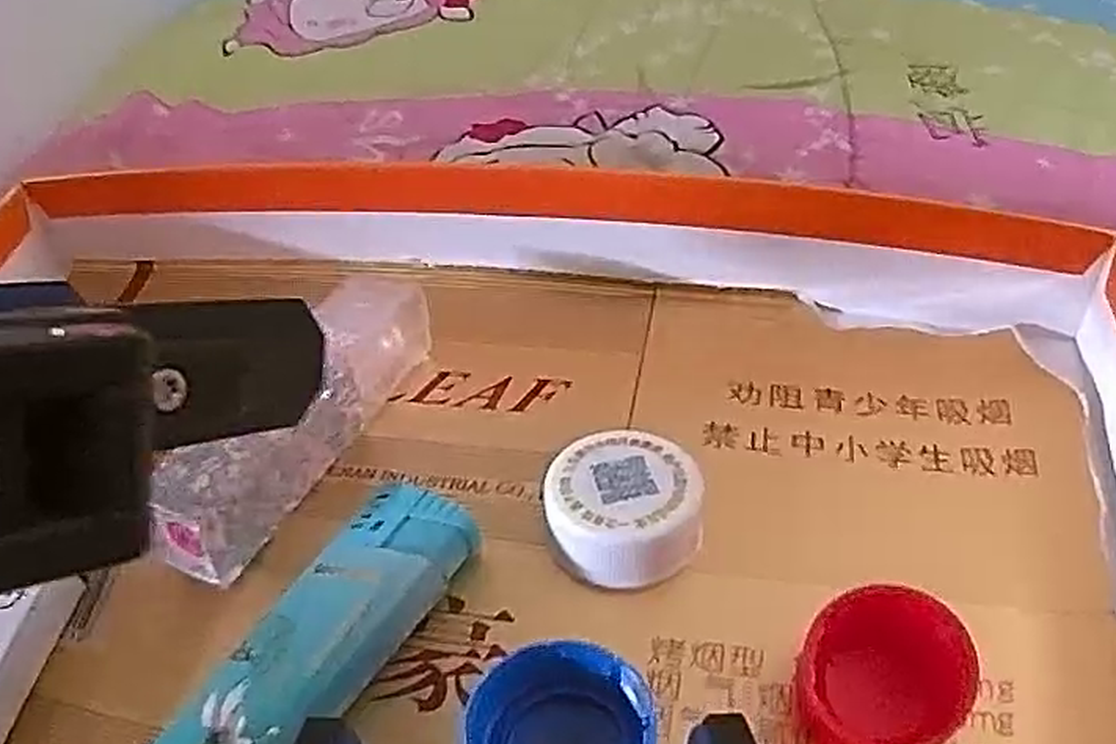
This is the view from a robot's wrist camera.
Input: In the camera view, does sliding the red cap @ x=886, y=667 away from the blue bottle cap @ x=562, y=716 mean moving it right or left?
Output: Right.
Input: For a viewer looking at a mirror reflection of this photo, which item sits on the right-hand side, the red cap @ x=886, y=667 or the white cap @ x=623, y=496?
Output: The white cap.
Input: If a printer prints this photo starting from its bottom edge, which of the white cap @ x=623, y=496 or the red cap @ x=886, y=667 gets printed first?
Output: The red cap.
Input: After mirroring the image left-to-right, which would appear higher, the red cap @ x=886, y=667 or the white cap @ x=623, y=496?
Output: The white cap.
